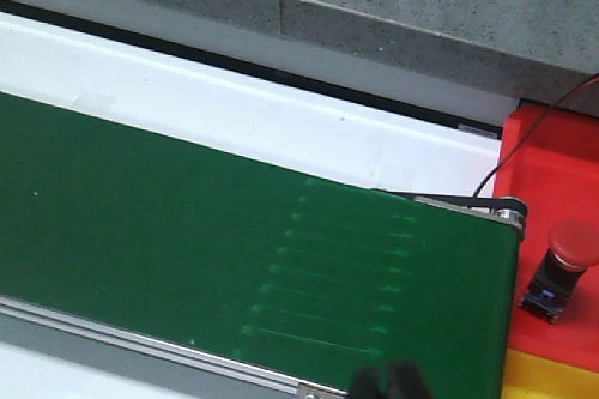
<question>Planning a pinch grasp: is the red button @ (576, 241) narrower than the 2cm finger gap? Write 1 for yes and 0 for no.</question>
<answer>0</answer>
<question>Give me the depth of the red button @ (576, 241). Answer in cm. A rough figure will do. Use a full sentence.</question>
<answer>Seen from the camera, the red button @ (576, 241) lies at a depth of 39cm.</answer>
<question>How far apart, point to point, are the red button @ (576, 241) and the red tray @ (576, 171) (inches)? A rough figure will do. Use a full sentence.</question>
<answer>Measured point to point, the red button @ (576, 241) and the red tray @ (576, 171) are 7in apart.</answer>
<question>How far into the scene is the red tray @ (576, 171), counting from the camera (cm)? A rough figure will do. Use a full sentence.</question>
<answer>In this image, the depth of the red tray @ (576, 171) is roughly 54cm.</answer>
